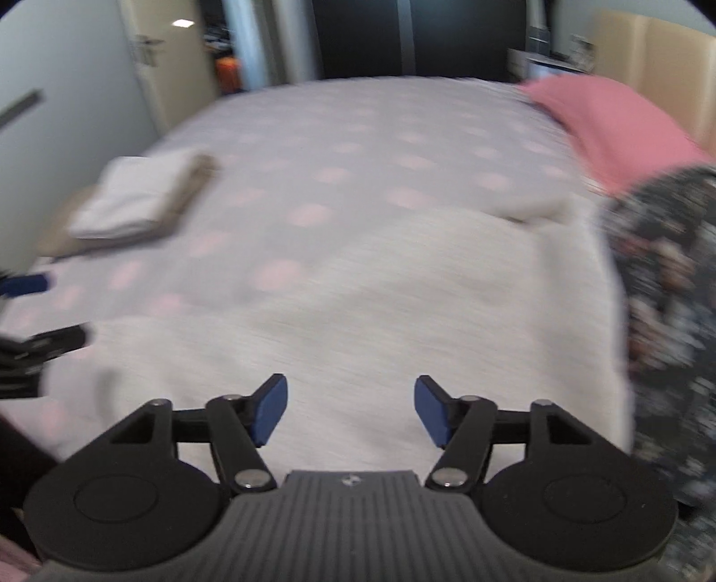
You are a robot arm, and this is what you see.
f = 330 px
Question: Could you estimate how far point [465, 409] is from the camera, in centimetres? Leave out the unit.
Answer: 8.9

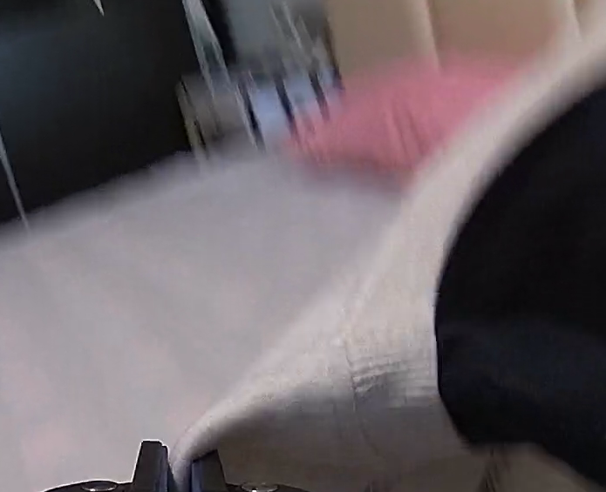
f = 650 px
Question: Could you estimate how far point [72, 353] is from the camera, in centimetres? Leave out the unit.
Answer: 86.5

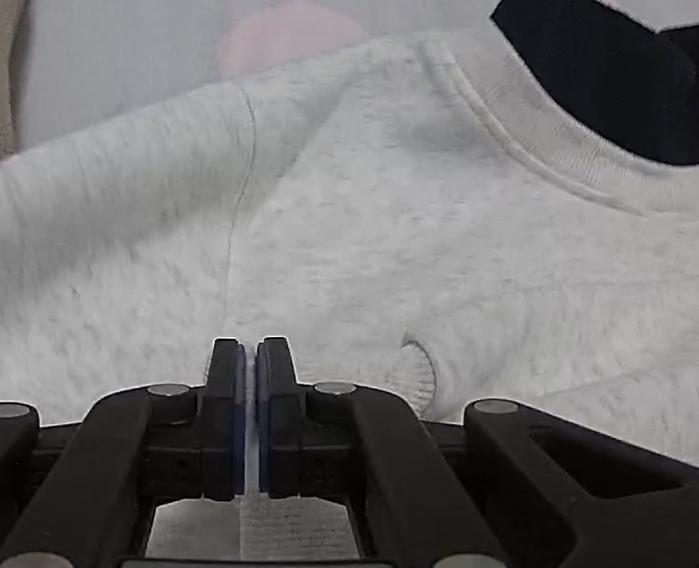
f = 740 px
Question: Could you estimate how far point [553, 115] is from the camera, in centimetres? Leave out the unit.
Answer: 27.4

